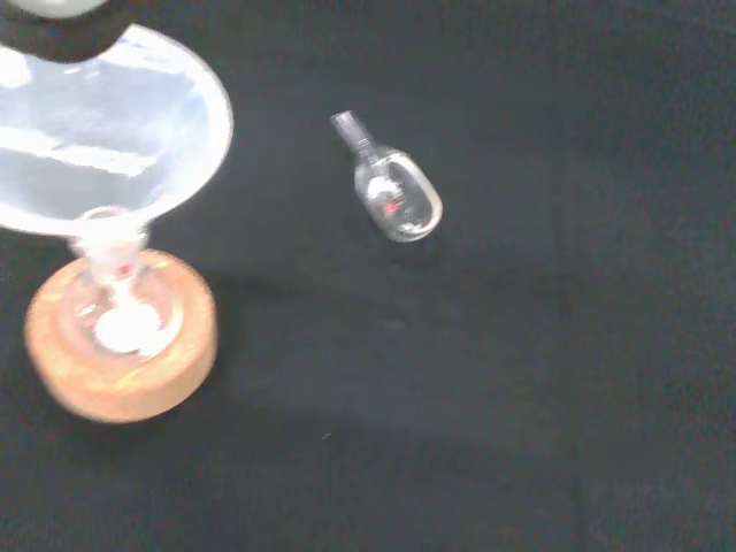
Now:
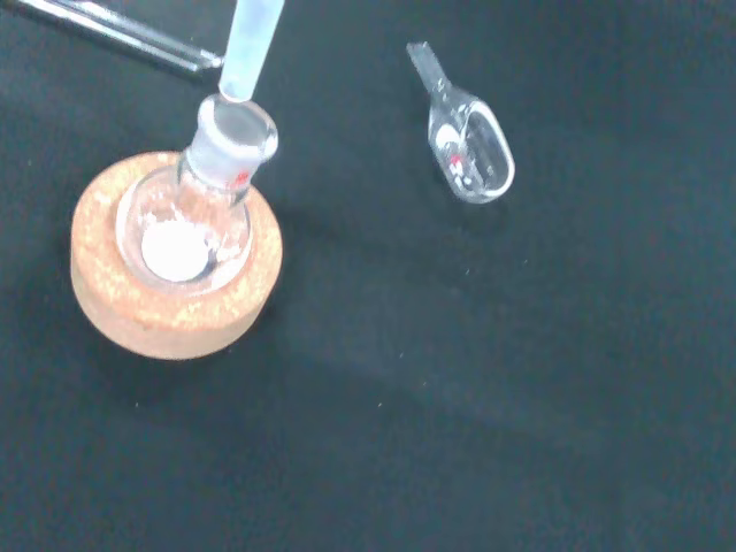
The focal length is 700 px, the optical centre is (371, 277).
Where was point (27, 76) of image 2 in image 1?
hidden
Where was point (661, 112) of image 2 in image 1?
[601, 121]
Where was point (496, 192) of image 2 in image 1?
[426, 229]
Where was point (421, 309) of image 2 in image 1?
[361, 345]
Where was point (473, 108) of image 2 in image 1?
[391, 160]
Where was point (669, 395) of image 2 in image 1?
[622, 388]
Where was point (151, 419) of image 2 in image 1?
[114, 475]
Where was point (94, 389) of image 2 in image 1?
[65, 455]
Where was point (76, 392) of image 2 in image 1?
[50, 460]
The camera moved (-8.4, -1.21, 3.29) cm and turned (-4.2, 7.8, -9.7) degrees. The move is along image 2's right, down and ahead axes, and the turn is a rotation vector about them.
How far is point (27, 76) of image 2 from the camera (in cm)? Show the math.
In image 1: hidden, so can't triangulate
Depth ≈ 31.3 cm
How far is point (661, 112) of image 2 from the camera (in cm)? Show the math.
In image 1: (601, 121)
Lens distortion: small
With the camera's turn undone = (601, 121) rotated by (4.2, -7.8, 9.7) degrees = (529, 106)
Parallax in x = 529 - 661 = -132 px
Pixels from centre = 529 - 371 = 158 px
Depth = (focal length · move right - pixels from centre · move ahead) / parallax = (700 · (-8.4) - 158 · 3.29) / (-132) = (-5880 - 519.82) / (-132) = -6399.82 / (-132) = 48.5 cm
